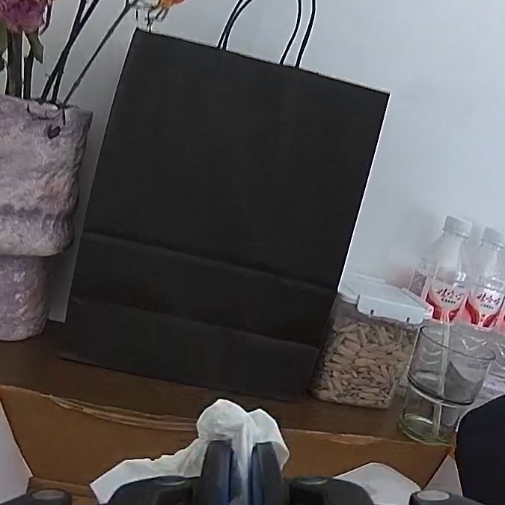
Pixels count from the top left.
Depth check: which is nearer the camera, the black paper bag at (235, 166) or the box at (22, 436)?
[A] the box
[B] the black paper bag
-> [A]
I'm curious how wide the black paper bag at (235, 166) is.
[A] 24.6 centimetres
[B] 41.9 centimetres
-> [A]
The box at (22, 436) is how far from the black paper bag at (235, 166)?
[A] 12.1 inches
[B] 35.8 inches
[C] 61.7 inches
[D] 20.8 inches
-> [A]
